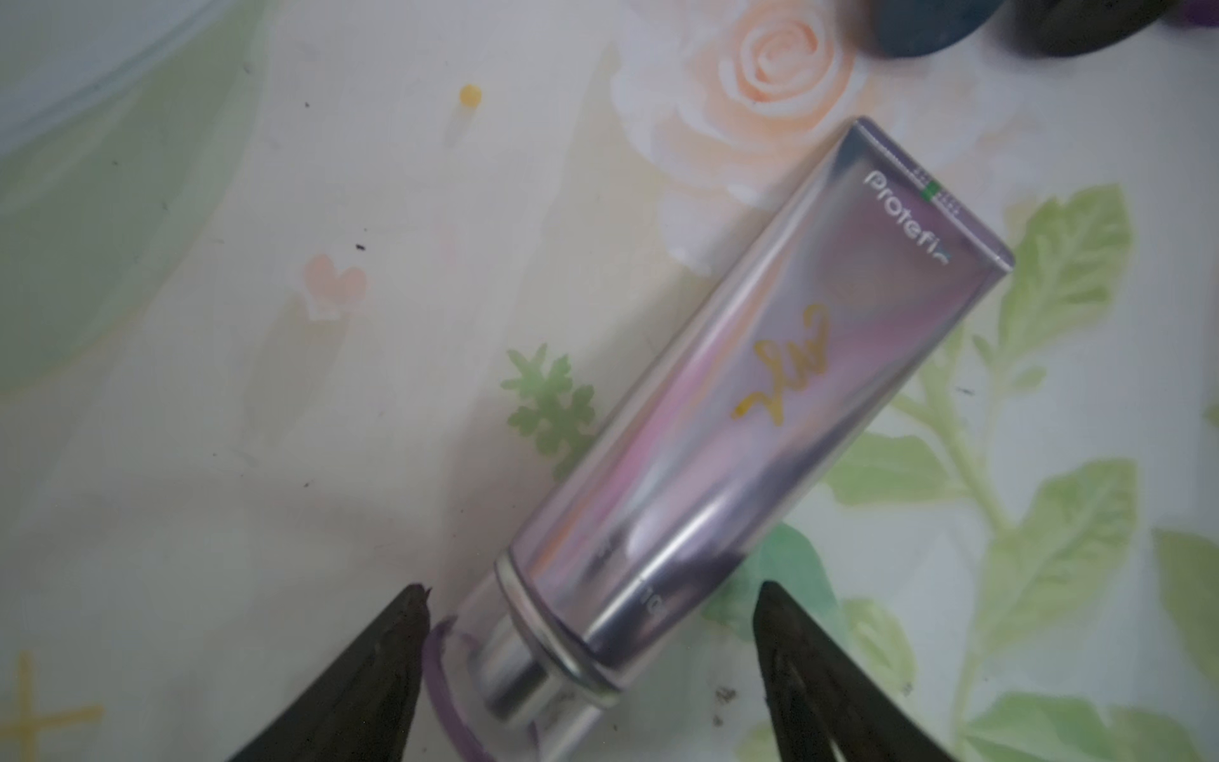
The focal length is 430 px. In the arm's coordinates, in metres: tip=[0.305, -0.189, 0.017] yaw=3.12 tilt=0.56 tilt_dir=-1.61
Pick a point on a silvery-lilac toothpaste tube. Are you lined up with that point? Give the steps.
Silvery-lilac toothpaste tube: at (873, 260)
Spot straight below the gripper: (600, 599)
Error right in the image ≈ 0.057 m
Error up in the image ≈ 0.071 m
Image right, in the arm's axes = (cos(yaw), sin(yaw)) = (cos(3.12), sin(3.12)) = (-1.000, 0.022)
Image up, in the arm's axes = (-sin(yaw), cos(yaw)) = (-0.022, -1.000)
Move = error right × image right + error up × image up = 0.057 × (-1.000, 0.022) + 0.071 × (-0.022, -1.000) = (-0.059, -0.070) m
New position = tip + move = (0.305, -0.189) + (-0.059, -0.070) = (0.246, -0.259) m
Length of the move = √((-0.059)² + (-0.070)²) = 0.092 m
Lined up (within 0.02 m)? 0.092 ≥ 0.02, so no
